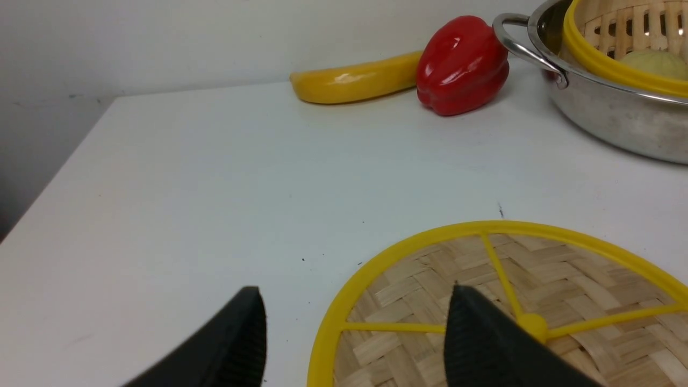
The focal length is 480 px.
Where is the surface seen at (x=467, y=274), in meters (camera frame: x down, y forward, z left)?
(0.044, 0.284, -0.071)

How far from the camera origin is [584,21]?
16.87 inches

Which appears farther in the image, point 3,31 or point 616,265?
point 3,31

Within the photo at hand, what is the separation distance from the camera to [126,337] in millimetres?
287

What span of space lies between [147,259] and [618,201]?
327 millimetres

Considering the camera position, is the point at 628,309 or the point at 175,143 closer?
the point at 628,309

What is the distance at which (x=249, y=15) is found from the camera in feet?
1.611

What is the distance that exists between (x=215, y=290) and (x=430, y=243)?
0.463ft

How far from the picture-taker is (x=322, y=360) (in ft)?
0.820

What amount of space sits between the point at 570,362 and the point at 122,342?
24.2 cm

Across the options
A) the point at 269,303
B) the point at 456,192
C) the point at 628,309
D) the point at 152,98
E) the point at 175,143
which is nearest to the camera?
the point at 628,309

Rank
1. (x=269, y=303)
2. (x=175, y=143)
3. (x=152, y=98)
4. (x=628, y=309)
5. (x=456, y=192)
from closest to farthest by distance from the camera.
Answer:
(x=628, y=309) → (x=269, y=303) → (x=456, y=192) → (x=175, y=143) → (x=152, y=98)

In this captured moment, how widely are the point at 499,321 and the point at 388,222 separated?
246 millimetres

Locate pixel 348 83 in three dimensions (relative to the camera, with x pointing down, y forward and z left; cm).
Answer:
(-11.1, 46.3, -0.3)

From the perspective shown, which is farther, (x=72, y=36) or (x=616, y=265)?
(x=72, y=36)

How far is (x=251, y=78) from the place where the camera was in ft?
1.756

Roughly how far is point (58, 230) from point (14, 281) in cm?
5.1

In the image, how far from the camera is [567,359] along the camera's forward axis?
0.230m

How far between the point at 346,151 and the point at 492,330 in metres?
0.333

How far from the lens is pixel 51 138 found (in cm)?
56.7

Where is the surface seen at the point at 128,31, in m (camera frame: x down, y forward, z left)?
(-0.170, 0.494, 0.220)

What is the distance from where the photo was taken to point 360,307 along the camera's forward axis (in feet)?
0.905

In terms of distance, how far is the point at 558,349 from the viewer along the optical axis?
234 millimetres
